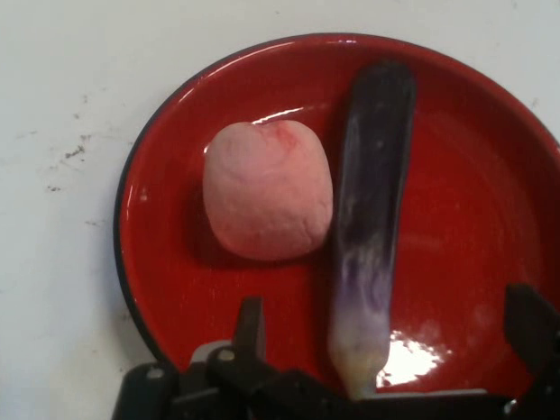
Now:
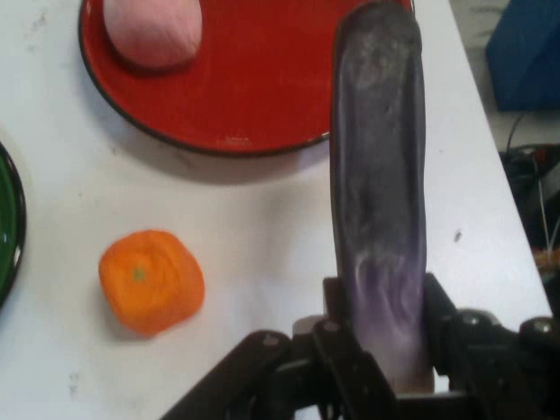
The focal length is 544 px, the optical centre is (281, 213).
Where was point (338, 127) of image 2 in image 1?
moved
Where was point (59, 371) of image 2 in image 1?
out of view
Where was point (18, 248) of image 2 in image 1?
out of view
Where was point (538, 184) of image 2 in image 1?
out of view
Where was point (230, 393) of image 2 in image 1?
on the gripper
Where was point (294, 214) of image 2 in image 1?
out of view
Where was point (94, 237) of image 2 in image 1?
out of view
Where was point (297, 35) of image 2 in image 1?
[419, 252]
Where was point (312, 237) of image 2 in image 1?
out of view
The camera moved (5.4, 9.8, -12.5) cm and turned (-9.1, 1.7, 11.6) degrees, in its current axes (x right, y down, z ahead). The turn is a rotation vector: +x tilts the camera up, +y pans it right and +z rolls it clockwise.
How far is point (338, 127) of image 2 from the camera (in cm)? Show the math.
Match in image 1: it moved, so can't triangulate
Depth by eye ≈ 18.7 cm
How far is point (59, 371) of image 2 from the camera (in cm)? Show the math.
Match in image 1: out of view, so can't triangulate
Depth by eye ≈ 34.4 cm
